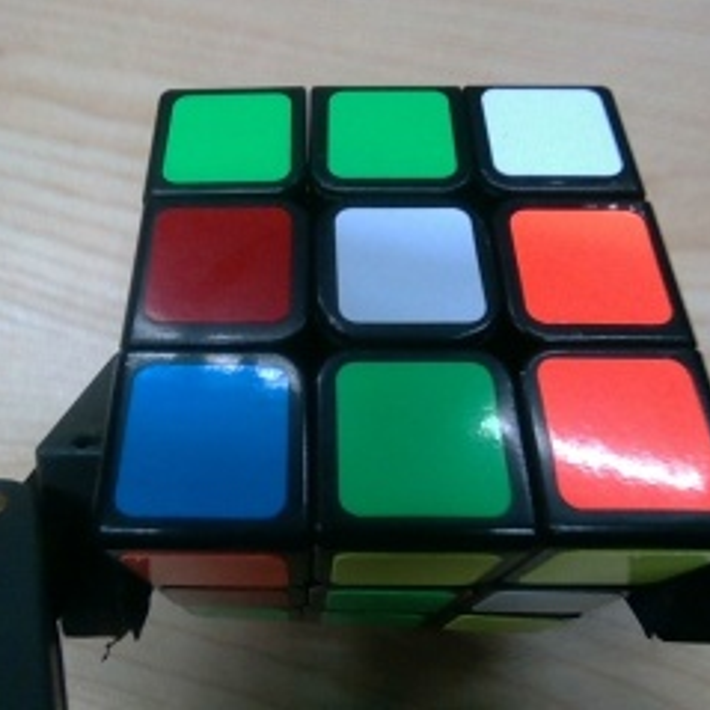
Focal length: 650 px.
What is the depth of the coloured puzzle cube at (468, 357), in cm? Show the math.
Physical size ≈ 5.2 cm
Edges: (120, 357), (696, 357)
Size in the image = 696 − 120 = 576 px
Depth = focal length × physical size / size in the image = 650 × 5.2 / 576 = 5.9 cm
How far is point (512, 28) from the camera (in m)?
0.196
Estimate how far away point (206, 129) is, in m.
0.069
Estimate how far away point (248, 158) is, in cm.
6.7
